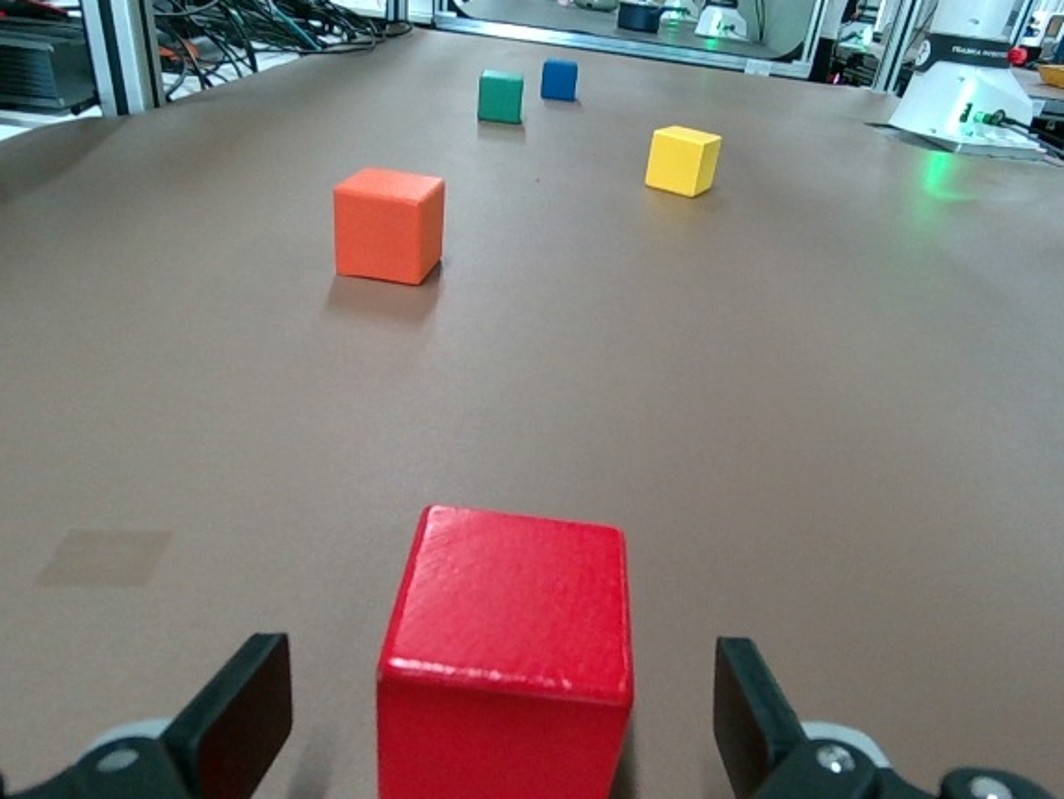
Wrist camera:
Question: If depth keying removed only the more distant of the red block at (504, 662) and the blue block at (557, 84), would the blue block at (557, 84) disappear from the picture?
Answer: Yes

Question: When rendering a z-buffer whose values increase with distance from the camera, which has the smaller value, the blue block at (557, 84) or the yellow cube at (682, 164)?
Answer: The yellow cube

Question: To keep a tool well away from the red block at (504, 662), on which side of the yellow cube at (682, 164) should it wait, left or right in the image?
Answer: Right

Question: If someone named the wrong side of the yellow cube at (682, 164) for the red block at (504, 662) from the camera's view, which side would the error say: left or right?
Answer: Right

